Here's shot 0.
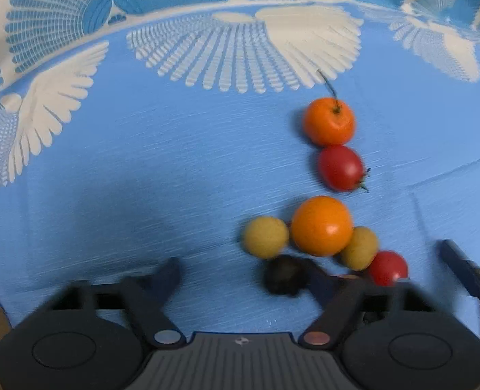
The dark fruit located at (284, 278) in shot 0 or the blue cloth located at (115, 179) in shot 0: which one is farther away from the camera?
the blue cloth

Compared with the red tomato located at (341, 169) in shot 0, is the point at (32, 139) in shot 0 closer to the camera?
no

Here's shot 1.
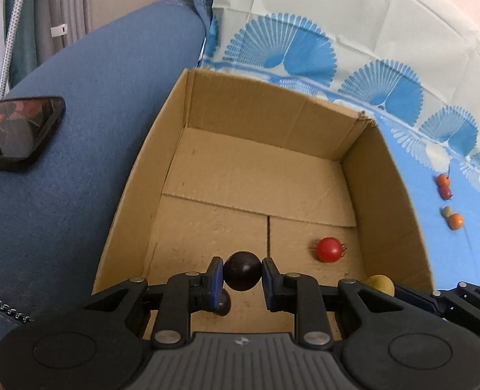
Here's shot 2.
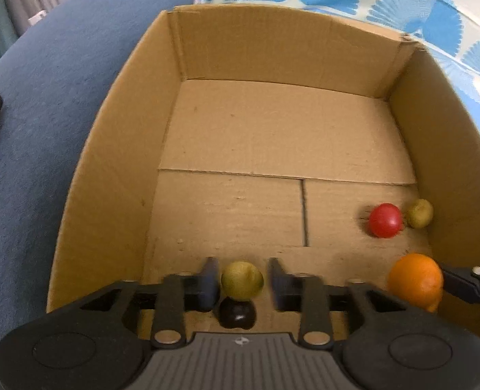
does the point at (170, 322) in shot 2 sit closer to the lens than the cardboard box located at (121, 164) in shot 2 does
yes

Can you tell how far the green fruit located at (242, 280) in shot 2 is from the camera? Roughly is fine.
around 14 centimetres

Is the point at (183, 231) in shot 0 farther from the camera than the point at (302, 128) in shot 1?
no

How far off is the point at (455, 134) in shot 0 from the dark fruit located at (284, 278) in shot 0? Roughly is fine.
around 24 centimetres

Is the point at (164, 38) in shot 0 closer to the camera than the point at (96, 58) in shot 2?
no

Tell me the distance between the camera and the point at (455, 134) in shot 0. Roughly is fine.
around 19 centimetres

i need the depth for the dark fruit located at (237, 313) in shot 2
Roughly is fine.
around 15 centimetres

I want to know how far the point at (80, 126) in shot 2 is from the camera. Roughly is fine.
around 15 centimetres

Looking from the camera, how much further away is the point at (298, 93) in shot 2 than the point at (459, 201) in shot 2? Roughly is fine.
around 11 centimetres

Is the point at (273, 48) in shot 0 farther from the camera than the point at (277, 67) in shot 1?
no

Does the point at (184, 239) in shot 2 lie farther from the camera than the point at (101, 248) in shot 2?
yes

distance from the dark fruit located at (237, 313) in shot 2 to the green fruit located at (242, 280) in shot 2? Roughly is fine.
around 3 centimetres

